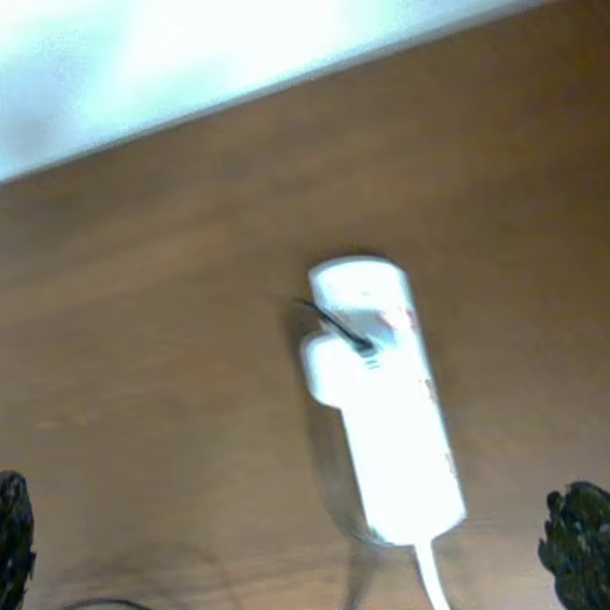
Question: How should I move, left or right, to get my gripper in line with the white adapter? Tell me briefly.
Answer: From the hand's current position, the white adapter is to the right.

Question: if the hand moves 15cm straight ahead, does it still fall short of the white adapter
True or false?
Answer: True.

